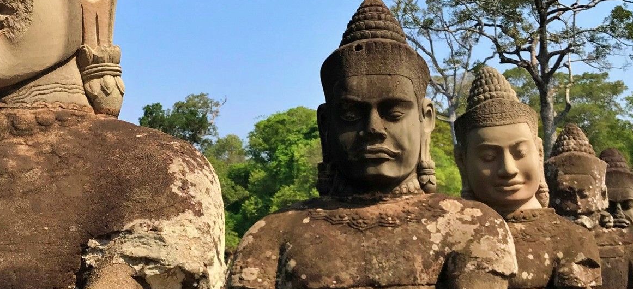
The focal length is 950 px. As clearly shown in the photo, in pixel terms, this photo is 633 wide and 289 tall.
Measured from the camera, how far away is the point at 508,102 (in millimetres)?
6557

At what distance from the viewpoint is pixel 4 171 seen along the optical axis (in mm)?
3132

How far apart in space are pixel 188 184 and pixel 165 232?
8.7 inches

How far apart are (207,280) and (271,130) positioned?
113 ft

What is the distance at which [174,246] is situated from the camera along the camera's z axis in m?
2.99

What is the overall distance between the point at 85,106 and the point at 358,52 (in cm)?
182

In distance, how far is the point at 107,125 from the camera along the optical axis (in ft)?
11.2

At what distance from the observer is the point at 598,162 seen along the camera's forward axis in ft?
30.0

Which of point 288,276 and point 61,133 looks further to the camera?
point 288,276

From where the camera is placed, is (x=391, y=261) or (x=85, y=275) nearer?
(x=85, y=275)

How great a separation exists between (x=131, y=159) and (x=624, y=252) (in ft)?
21.0

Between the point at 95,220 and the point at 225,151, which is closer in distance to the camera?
the point at 95,220

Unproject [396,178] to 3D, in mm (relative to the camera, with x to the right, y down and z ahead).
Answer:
(407, 173, 4901)

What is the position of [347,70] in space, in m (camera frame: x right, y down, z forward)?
(0.16, -0.38, 4.92)

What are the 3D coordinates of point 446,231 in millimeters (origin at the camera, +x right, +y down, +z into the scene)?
(633, 428, 4728)

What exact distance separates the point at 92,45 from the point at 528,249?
3353 millimetres

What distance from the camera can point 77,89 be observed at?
352cm

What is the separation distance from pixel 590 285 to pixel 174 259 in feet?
12.5

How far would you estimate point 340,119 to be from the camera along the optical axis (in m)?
4.98

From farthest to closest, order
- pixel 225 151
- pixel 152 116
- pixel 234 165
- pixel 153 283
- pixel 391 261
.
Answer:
pixel 225 151 → pixel 234 165 → pixel 152 116 → pixel 391 261 → pixel 153 283

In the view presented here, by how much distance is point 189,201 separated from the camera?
3111 millimetres

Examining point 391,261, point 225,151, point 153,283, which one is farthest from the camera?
point 225,151

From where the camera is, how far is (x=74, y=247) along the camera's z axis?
3.04m
